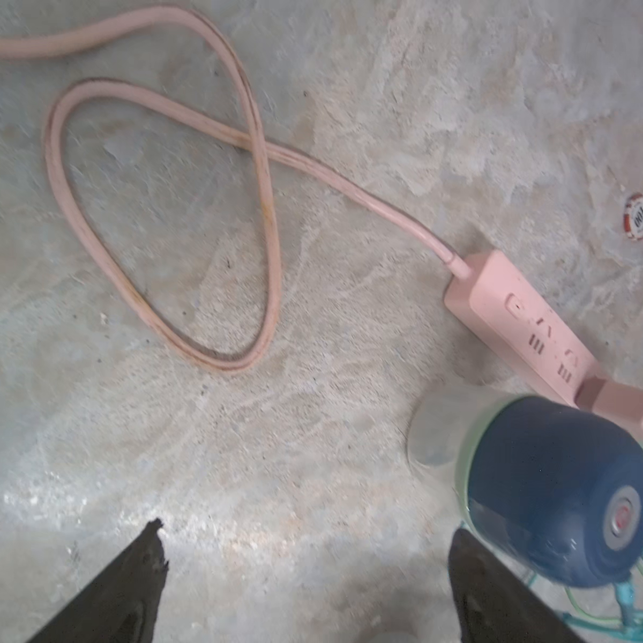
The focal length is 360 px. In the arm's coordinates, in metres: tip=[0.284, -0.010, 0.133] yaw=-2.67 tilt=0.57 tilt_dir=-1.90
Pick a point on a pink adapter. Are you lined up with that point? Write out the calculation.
Pink adapter: pixel (492, 298)
Spot straight below the gripper: (218, 415)
Gap right in the picture ≈ 0.180 m
Gap up in the picture ≈ 0.063 m
Picture right, in the arm's axes = (cos(yaw), sin(yaw)) = (cos(-2.67), sin(-2.67)) = (-0.891, -0.454)
Picture up, in the arm's axes = (-sin(yaw), cos(yaw)) = (0.454, -0.891)
Move = gap right × picture right + gap up × picture up = 0.180 × (-0.891, -0.454) + 0.063 × (0.454, -0.891) = (-0.132, -0.138) m
Goal = tip + move = (0.284, -0.010) + (-0.132, -0.138) = (0.152, -0.148) m
Length of the move = √((-0.132)² + (-0.138)²) = 0.191 m
Lined up (within 0.02 m)? 0.191 ≥ 0.02, so no
